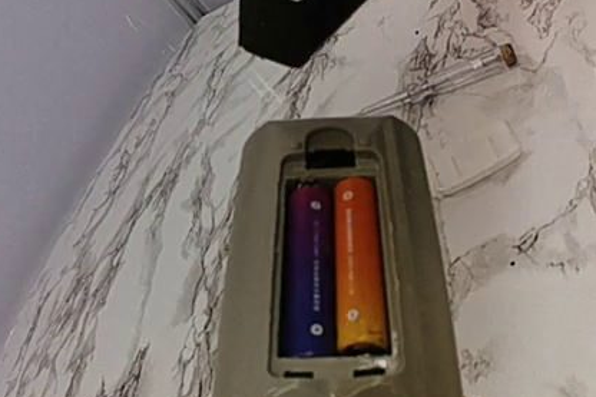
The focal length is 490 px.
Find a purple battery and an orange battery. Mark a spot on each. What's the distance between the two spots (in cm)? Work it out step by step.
Purple battery: at (307, 287), depth ≈ 9.6 cm
Orange battery: at (358, 254), depth ≈ 10.0 cm
Difference in the image plane ≈ 1.2 cm
Depth difference = 10.0 − 9.6 = 0.4 cm
Total distance = √(difference in the image plane² + depth difference²) = √(1.2² + 0.4²) = 1.3 cm
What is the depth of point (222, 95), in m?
0.510
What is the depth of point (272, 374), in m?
0.082
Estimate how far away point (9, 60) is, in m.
0.565
